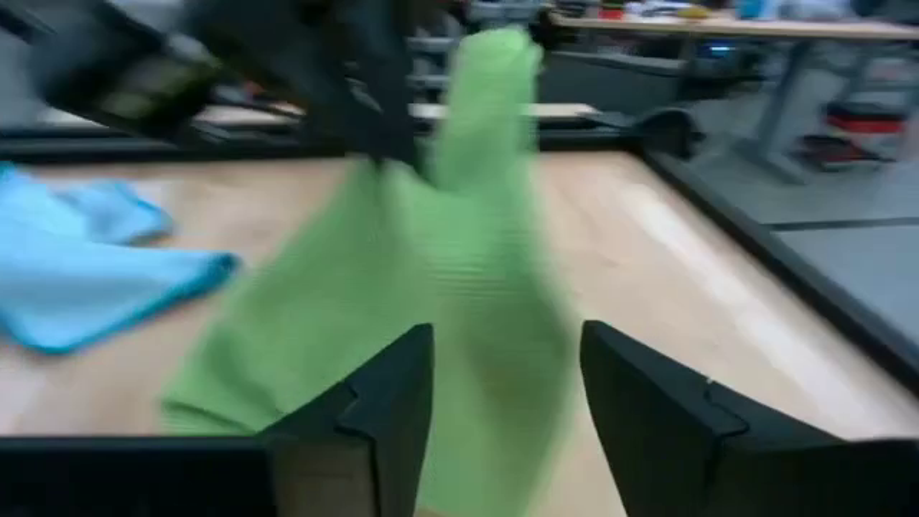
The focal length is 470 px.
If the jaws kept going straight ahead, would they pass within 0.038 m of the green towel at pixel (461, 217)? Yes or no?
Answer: Yes.
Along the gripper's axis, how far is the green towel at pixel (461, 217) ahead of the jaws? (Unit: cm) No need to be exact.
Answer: 4 cm.
